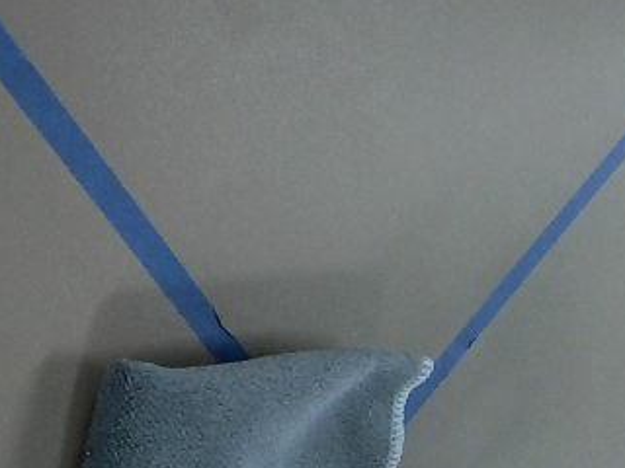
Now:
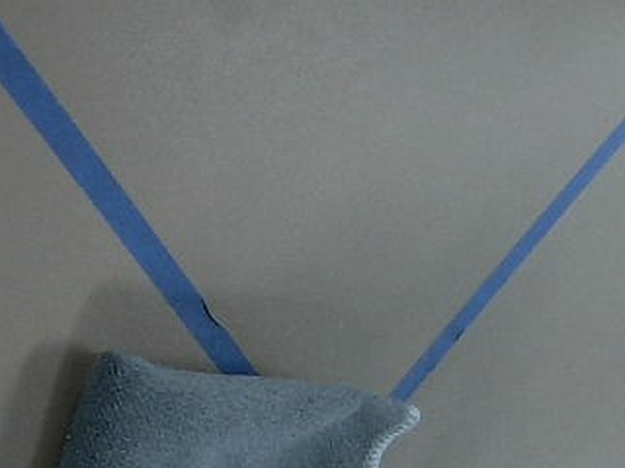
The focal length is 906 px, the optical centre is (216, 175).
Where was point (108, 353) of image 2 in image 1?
[117, 364]
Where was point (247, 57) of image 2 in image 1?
[257, 66]
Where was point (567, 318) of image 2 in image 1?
[580, 324]
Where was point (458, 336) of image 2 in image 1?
[470, 343]
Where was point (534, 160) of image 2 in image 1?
[545, 166]
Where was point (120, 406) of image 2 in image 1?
[133, 418]
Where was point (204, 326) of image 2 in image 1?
[216, 336]
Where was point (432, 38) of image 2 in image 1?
[443, 44]
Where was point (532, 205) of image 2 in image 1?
[544, 211]
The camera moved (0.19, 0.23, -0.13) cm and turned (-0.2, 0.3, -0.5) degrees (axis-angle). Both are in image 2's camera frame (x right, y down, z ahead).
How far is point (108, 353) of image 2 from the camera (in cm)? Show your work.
Match in image 1: (117, 364)
Lens distortion: small
Corrected for the turn = (117, 364) rotated by (0.2, -0.3, 0.5) degrees = (111, 360)
Disparity in y = 360 - 353 = 7 px, too small to triangulate
Depth by eye: about 28.1 cm
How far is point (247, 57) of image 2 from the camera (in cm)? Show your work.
Match in image 1: (257, 66)
Lens distortion: small
Corrected for the turn = (257, 66) rotated by (0.2, -0.3, 0.5) degrees = (253, 63)
Disparity in x = 253 - 247 = 6 px, too small to triangulate
Depth by eye: about 29.5 cm
